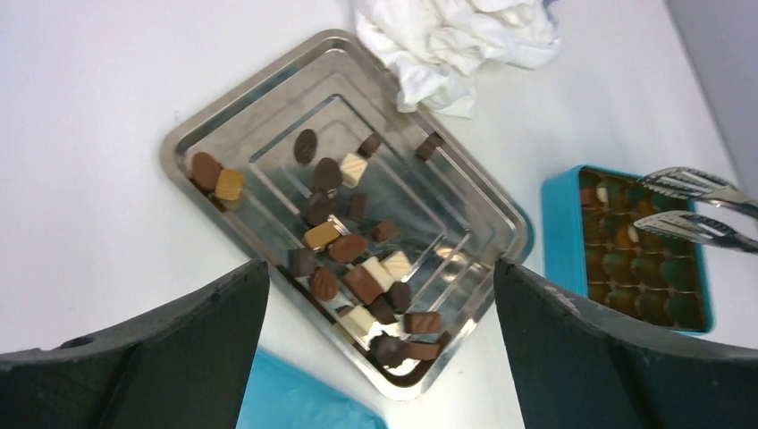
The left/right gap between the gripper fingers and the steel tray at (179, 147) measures 19.2 cm left.
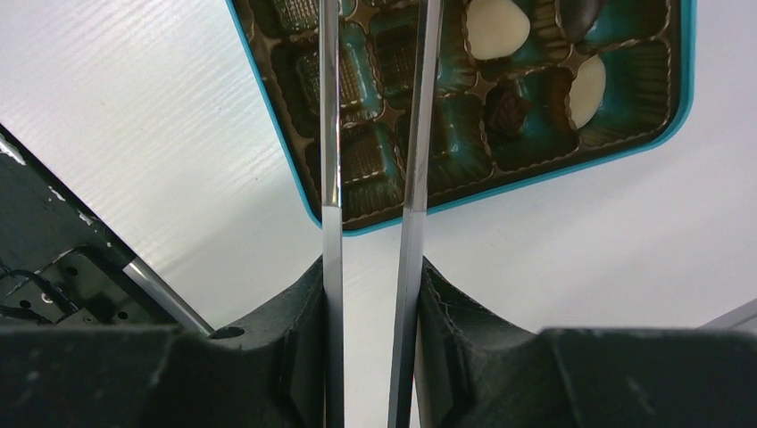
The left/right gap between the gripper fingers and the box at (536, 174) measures 7.8 cm right.
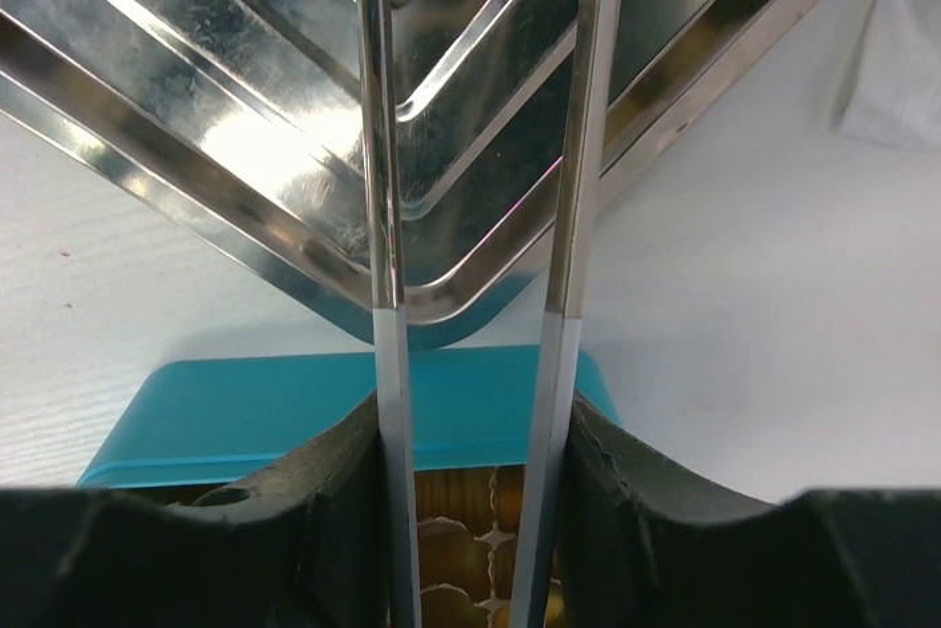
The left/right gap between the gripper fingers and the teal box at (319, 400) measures 5.3 cm left.
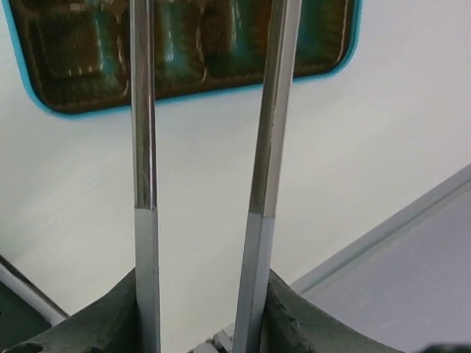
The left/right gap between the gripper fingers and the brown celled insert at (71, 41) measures 7.4 cm left.
